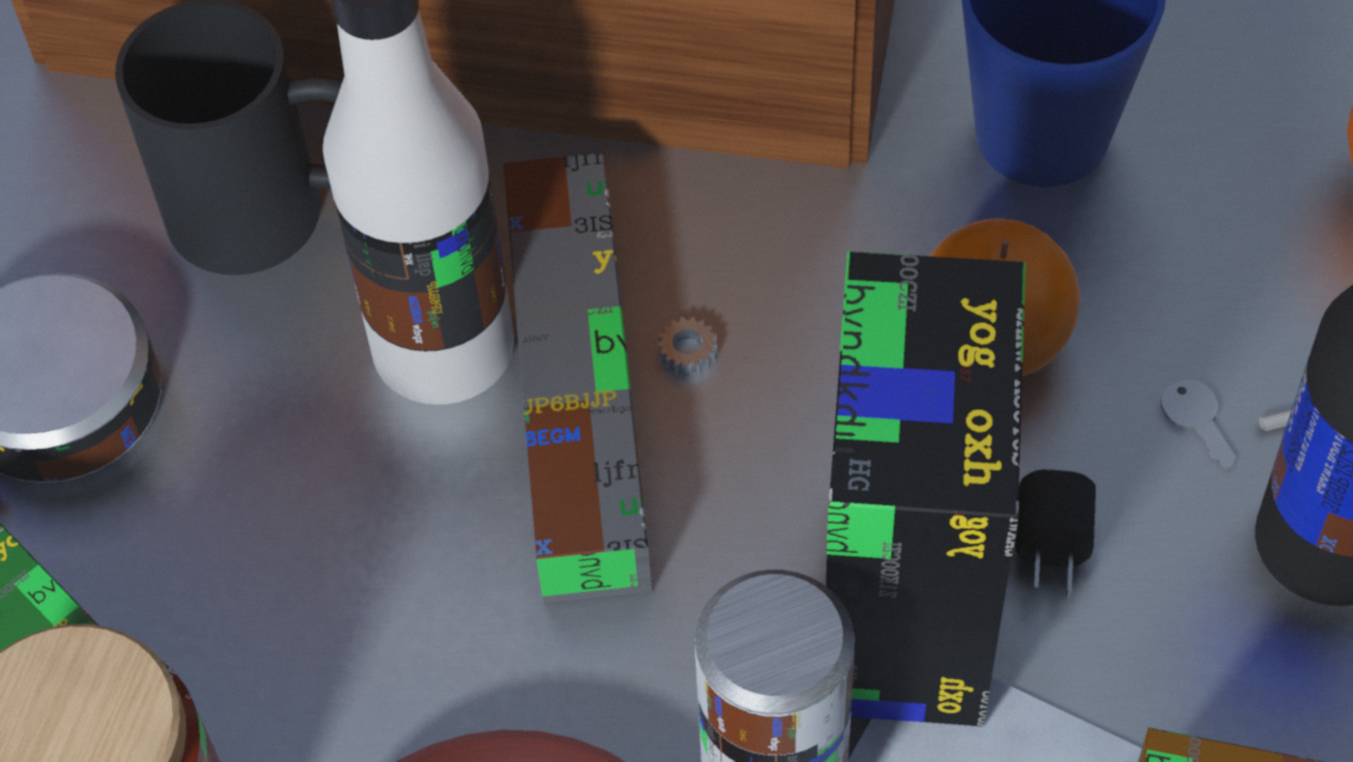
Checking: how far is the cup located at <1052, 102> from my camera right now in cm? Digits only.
104.0

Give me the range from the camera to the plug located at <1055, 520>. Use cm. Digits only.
98.3

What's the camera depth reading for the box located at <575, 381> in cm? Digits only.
101.2

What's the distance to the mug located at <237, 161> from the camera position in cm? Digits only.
103.0

